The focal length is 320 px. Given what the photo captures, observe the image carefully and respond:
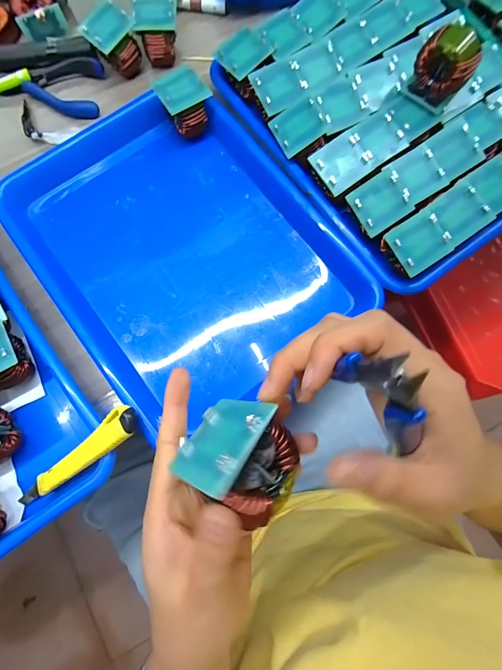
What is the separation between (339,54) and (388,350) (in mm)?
359

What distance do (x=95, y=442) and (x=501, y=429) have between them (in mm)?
1417

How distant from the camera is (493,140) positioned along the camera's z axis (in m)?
0.30

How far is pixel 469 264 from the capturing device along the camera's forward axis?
23.86 inches

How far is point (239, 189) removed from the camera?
0.34 metres

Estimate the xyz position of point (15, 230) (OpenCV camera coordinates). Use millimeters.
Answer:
(-228, -101, 307)

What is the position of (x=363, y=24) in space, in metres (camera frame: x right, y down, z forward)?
(0.115, -0.318, 0.325)

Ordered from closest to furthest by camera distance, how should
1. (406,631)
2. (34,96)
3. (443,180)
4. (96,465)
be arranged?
(406,631), (96,465), (443,180), (34,96)

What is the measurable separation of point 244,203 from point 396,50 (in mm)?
214

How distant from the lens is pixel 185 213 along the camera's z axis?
340 mm

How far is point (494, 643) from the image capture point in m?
0.16

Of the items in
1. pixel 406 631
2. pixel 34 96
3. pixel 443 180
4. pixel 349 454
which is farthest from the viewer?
pixel 34 96

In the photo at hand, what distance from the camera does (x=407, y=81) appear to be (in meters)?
0.32

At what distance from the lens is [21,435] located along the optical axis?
0.29 metres

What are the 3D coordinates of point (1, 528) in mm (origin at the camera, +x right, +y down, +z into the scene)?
(-209, 162, 265)

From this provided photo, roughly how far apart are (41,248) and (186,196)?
0.15 meters

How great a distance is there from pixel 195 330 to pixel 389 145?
0.26 metres

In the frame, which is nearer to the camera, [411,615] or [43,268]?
[411,615]

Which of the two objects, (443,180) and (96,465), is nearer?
(96,465)

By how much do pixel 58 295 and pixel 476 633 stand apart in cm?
37.7

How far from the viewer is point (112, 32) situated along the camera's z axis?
0.33 metres

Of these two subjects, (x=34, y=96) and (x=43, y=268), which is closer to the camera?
(x=43, y=268)

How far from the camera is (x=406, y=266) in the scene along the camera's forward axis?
278 millimetres
